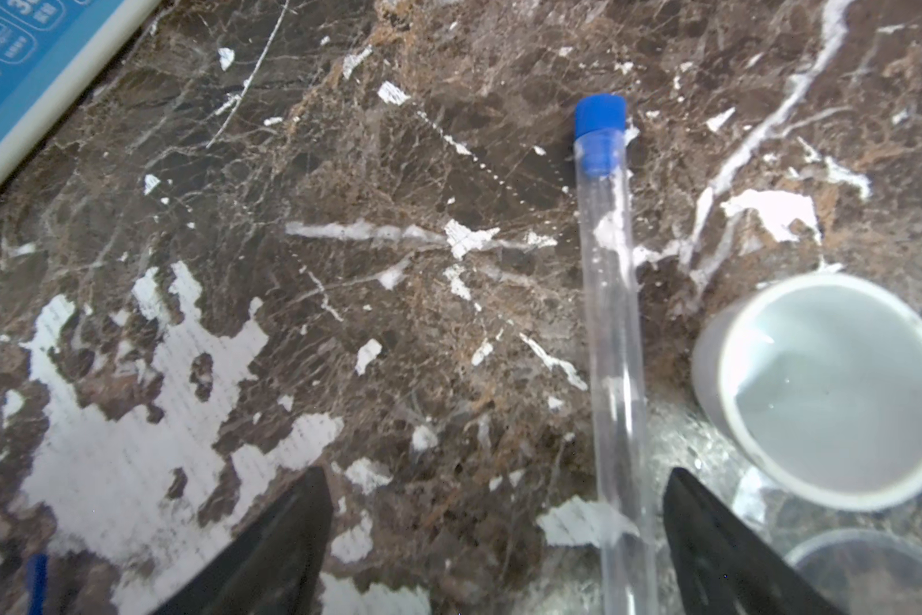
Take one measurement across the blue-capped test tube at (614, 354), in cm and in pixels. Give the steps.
Real span ≈ 1.6 cm
Edges: (590, 356), (641, 353)
Apparent span = √((641 − 590)² + (356 − 353)²) = 51 px
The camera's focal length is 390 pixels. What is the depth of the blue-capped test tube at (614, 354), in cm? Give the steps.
Depth = focal length × real span / apparent span = 390 × 1.6 / 51 = 12.2 cm
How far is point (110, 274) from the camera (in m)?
0.141
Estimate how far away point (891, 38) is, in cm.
12.4
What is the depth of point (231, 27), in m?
0.149
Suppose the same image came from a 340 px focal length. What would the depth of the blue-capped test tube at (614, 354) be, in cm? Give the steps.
Depth = focal length × real span / apparent span = 340 × 1.6 / 51 = 10.7 cm
